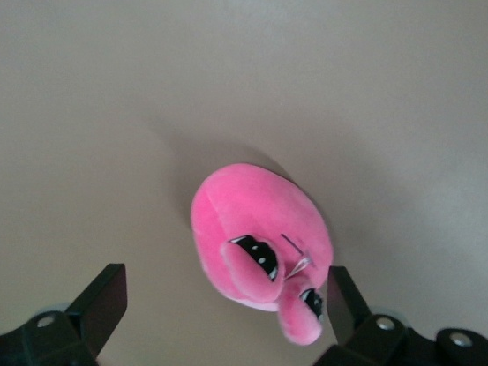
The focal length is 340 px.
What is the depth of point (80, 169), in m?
0.481
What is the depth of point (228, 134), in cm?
44.0
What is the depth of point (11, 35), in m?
0.447
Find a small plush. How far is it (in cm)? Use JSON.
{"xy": [260, 234], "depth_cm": 33.3}
